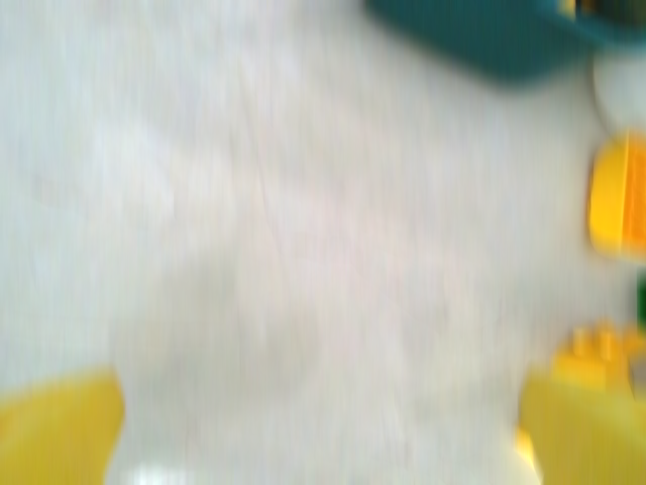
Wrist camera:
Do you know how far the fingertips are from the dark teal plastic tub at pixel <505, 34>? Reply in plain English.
Something like 17.7 cm.
